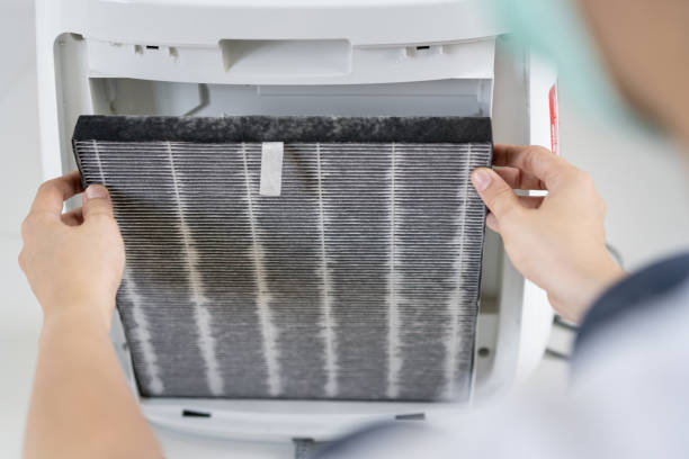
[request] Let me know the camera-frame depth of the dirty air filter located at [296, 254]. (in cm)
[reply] 98.3
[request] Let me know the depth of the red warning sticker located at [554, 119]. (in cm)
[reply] 99.1
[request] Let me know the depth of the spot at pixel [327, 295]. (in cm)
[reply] 101.5
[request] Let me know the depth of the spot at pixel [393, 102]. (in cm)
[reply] 98.6
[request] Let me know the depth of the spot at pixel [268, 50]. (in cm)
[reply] 94.5
